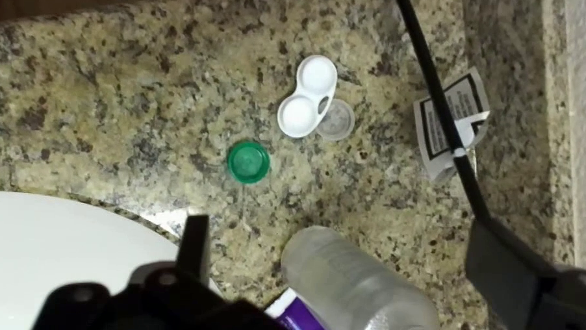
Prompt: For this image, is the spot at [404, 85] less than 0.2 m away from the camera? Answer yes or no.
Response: No

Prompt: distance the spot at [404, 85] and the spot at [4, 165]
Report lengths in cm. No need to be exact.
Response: 30

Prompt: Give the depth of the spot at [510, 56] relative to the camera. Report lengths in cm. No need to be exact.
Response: 37

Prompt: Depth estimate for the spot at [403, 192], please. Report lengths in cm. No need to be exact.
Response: 41

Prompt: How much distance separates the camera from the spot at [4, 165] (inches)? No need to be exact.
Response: 12

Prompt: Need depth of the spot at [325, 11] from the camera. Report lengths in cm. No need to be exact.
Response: 36

